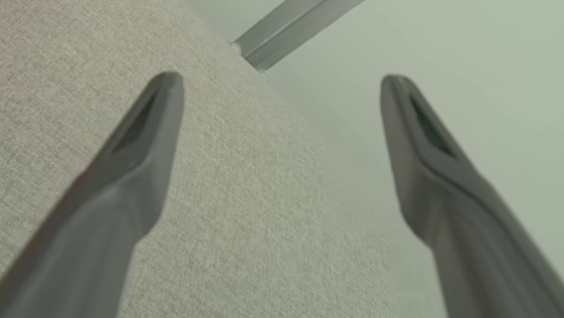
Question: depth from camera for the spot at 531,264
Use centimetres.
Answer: 7.0

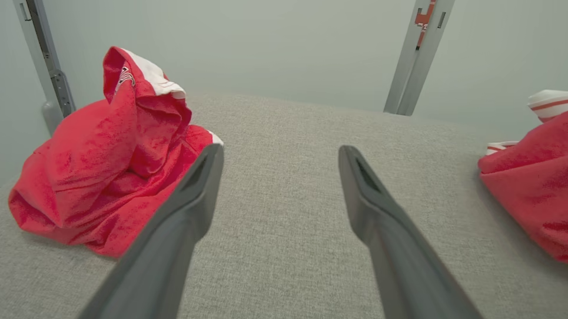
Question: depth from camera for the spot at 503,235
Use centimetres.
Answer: 26.5

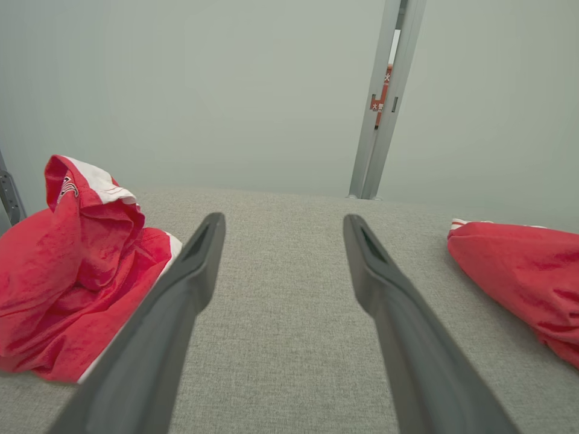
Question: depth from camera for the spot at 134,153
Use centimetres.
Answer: 73.9

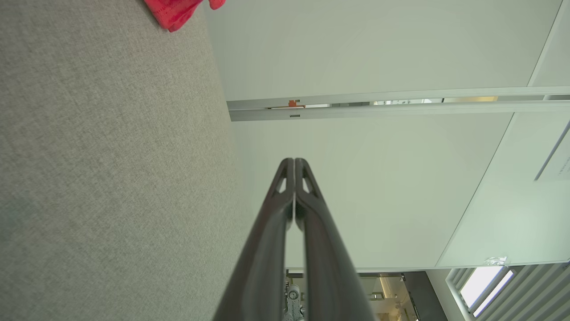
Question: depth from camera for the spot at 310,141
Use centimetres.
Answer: 79.2

